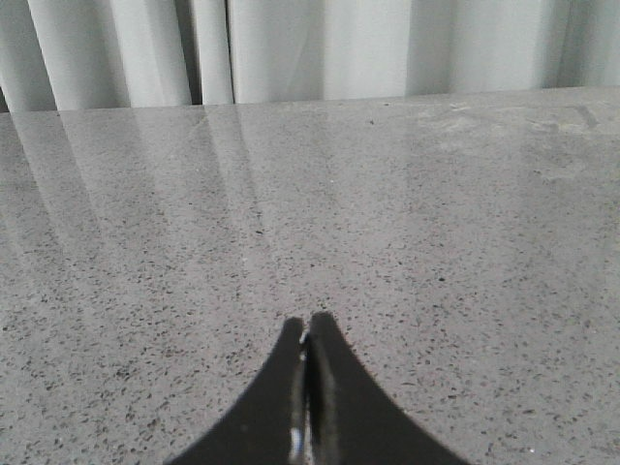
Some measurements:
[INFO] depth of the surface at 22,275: 0.298 m.
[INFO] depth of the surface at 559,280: 0.257 m.
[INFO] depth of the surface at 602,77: 0.608 m.
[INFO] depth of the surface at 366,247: 0.300 m.
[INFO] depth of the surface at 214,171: 0.433 m.
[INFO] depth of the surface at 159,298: 0.266 m.
